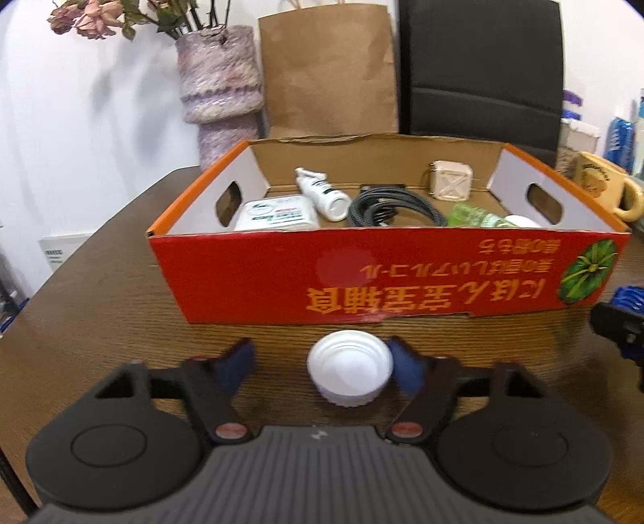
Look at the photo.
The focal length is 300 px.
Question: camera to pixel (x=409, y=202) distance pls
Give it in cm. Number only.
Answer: 27.2

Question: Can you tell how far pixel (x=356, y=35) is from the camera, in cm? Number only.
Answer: 33.6

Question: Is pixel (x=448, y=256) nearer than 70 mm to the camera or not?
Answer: nope

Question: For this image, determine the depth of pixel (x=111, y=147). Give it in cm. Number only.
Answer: 52.9

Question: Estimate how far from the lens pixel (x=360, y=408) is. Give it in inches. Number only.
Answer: 5.4

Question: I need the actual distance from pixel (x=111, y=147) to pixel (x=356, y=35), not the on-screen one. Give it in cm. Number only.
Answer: 57.1

